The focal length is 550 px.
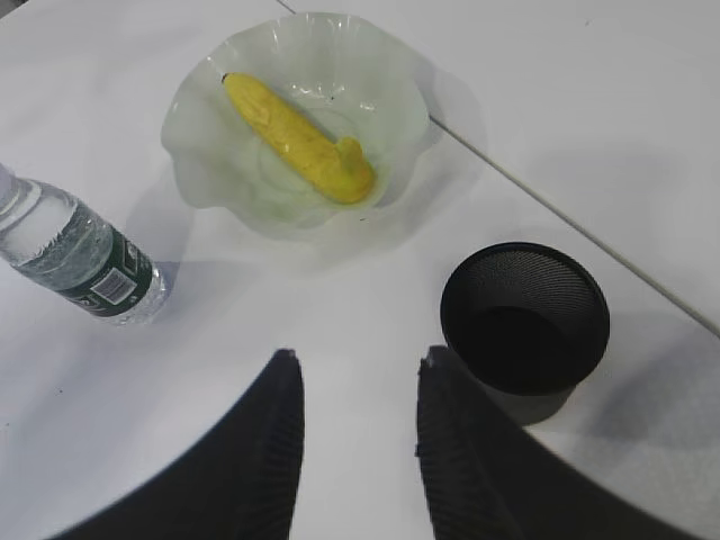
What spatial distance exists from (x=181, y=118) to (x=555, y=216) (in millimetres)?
298

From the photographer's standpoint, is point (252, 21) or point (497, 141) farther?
point (252, 21)

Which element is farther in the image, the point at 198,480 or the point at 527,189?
the point at 527,189

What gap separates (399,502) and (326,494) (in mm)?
47

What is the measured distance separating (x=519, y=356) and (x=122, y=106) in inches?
17.03

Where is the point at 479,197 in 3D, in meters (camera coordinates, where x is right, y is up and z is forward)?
(0.090, 0.039, 0.421)

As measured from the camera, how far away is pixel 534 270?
29.9 centimetres

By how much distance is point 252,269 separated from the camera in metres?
0.431

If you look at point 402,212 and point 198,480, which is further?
point 402,212

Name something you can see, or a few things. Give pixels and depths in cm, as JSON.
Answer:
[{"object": "plate", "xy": [204, 113], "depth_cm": 45.4}, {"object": "bottle", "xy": [73, 253], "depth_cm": 34.2}, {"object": "banana", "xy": [298, 140], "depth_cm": 43.0}, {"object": "pen holder", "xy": [523, 316], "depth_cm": 35.3}]

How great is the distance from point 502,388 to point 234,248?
25.4 cm

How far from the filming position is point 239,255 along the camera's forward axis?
0.438m

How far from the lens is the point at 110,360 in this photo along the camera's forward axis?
1.377ft

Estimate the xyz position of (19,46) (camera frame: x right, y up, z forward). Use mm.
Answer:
(-376, 221, 610)

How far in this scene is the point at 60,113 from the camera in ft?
1.799

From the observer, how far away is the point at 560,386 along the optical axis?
0.839 ft

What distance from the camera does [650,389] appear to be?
34.4 cm

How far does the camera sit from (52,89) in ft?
1.859
